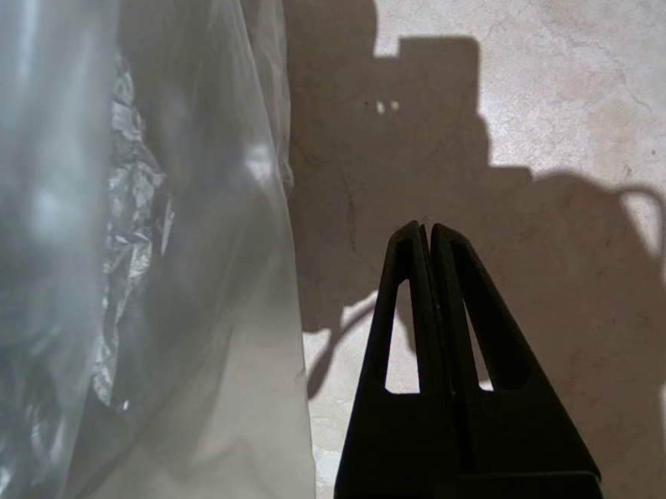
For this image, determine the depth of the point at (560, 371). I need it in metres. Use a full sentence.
The depth at the point at (560, 371) is 0.310m.

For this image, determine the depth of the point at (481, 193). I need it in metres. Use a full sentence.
The depth at the point at (481, 193) is 0.296m.

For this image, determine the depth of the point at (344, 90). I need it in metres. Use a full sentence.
The depth at the point at (344, 90) is 0.299m.

